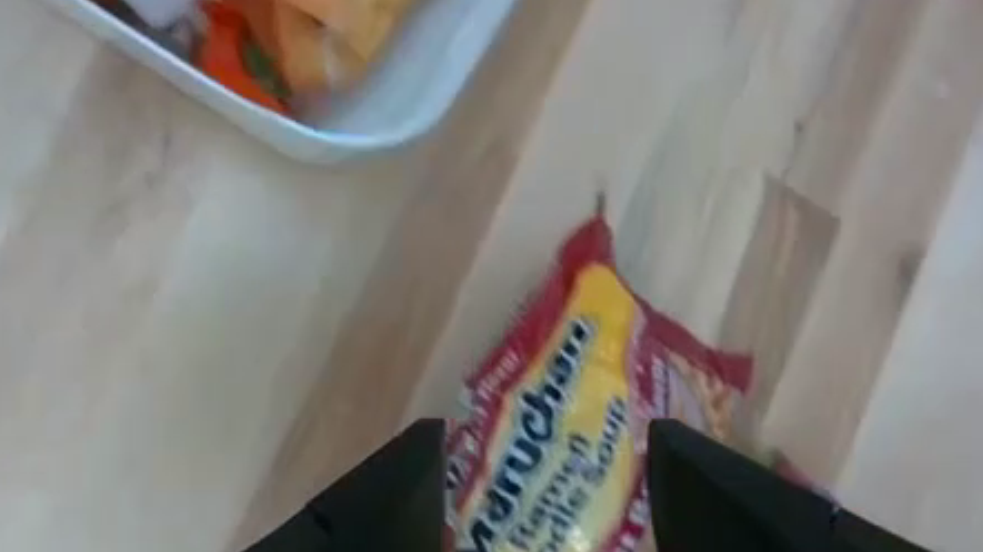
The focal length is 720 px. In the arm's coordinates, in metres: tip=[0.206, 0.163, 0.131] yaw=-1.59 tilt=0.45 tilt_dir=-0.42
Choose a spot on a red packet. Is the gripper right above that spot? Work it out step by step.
Red packet: pixel (557, 486)
Spot straight below the gripper: (461, 420)
Offset right in the picture: about 0.027 m
Offset up in the picture: about -0.019 m
Picture right, in the arm's axes = (cos(yaw), sin(yaw)) = (cos(-1.59), sin(-1.59)) = (-0.019, -1.000)
Picture up, in the arm's axes = (-sin(yaw), cos(yaw)) = (1.000, -0.019)
Move = offset right * picture right + offset up * picture up = 0.027 * (-0.019, -1.000) + (-0.019) * (1.000, -0.019) = (-0.020, -0.027) m
Target = tip + move = (0.206, 0.163) + (-0.020, -0.027) = (0.186, 0.136) m
Length of the move = sqrt((-0.020)^2 + (-0.027)^2) = 0.034 m
Lined up (within 0.02 m)? 0.034 >= 0.02, so no
